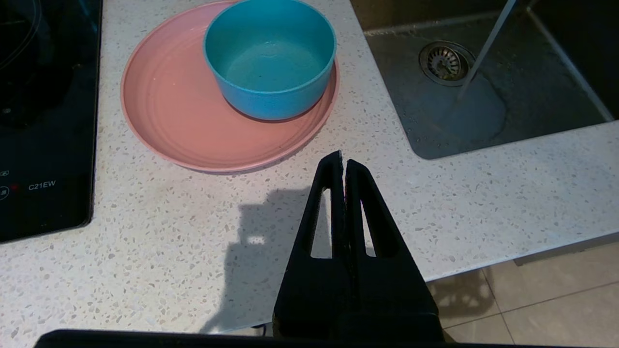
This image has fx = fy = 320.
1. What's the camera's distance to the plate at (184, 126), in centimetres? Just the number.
29.4
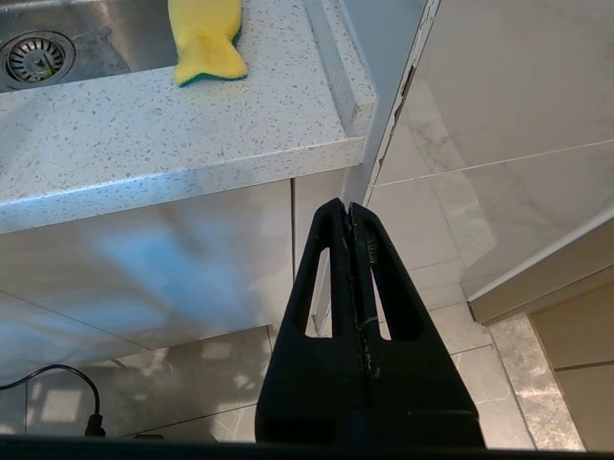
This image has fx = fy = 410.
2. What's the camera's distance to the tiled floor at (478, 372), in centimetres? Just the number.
91.8
